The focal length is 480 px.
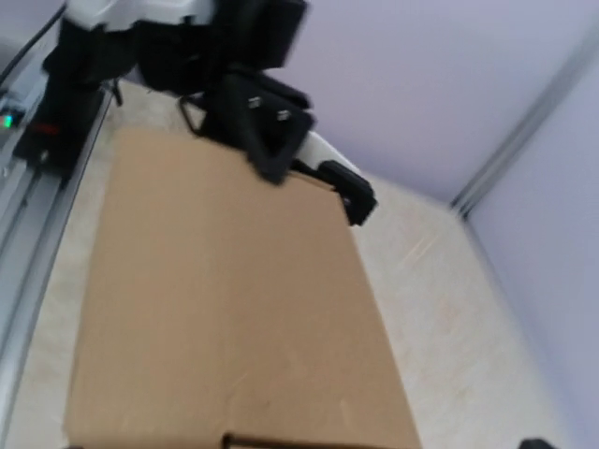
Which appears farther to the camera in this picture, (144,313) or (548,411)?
(548,411)

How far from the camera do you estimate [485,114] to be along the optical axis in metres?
0.87

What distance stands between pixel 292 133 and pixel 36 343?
0.842 feet

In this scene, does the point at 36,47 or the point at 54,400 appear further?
the point at 36,47

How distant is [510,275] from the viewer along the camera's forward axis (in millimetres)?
838

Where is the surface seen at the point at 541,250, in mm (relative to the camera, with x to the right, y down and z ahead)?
(437, 45, 790)

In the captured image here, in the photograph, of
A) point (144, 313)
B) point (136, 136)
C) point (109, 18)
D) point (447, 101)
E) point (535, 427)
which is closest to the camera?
point (144, 313)

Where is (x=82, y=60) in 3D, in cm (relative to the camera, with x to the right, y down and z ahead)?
(-21.8, -16.9, 45.2)

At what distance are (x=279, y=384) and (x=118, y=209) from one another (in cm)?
10.0

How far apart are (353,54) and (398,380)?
663 millimetres

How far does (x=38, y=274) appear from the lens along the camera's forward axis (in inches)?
15.23

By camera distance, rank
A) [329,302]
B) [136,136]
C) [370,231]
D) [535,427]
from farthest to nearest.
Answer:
[370,231] > [535,427] > [136,136] > [329,302]

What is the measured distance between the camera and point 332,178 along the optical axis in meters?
0.35

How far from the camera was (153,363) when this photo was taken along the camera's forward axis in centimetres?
15.3

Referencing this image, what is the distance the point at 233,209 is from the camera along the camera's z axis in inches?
9.25

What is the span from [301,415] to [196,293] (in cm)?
6.2

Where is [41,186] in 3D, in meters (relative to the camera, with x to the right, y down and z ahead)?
(-0.262, -0.040, 0.459)

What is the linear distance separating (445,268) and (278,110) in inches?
21.48

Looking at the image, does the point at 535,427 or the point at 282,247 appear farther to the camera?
the point at 535,427

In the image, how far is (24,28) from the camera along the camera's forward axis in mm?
635

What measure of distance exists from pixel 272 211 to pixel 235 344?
0.300 ft

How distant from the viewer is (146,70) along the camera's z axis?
0.41m

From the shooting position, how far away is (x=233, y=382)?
16.2 centimetres
